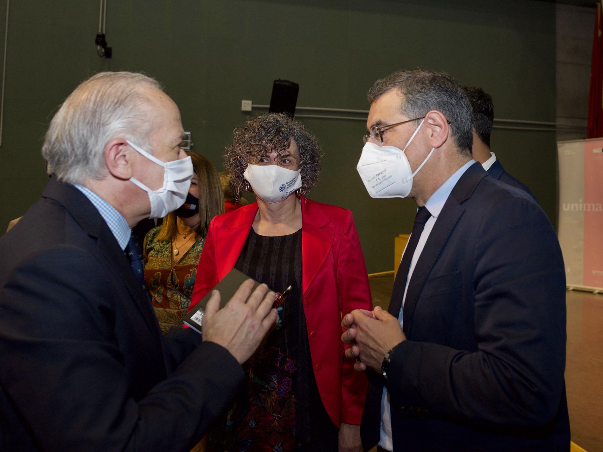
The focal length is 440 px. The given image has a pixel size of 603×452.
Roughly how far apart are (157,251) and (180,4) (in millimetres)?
5053

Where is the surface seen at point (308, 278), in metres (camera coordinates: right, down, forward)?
(0.03, 0.22, 1.85)

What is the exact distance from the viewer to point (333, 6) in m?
6.74

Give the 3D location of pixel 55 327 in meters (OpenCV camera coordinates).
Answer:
(-0.43, 0.18, 0.76)

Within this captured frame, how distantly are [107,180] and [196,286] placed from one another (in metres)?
1.05

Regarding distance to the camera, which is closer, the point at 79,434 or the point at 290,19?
the point at 79,434

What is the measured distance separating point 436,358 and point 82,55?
6516 mm

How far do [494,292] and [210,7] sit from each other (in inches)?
256

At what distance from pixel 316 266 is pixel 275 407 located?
0.59 m

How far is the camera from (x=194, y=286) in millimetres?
2205

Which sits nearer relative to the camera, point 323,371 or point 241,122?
point 323,371

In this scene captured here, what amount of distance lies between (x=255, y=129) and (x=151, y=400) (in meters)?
1.50

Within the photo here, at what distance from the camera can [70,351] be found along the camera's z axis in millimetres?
757

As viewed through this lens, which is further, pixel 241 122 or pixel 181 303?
pixel 241 122

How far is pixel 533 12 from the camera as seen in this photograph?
24.9 feet

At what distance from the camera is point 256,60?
6.54 m

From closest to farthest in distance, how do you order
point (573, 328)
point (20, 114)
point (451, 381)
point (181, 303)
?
1. point (451, 381)
2. point (181, 303)
3. point (573, 328)
4. point (20, 114)

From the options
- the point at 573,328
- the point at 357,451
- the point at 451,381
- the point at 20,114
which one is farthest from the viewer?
the point at 20,114

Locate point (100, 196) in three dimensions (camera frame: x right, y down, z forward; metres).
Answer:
(-0.48, -0.07, 1.04)

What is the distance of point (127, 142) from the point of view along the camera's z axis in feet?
3.41

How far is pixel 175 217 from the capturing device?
2.59m

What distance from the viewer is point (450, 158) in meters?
1.35

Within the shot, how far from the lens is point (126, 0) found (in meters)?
6.02
